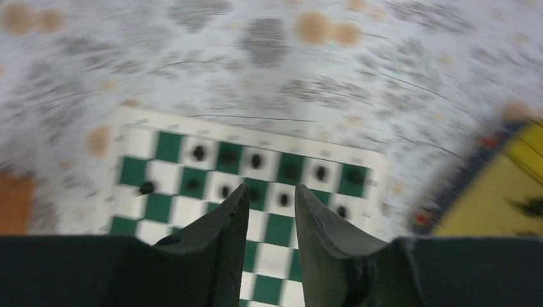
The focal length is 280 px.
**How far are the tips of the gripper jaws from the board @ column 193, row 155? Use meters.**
approximately 0.20 metres

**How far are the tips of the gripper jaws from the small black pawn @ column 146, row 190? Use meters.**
approximately 0.23 metres

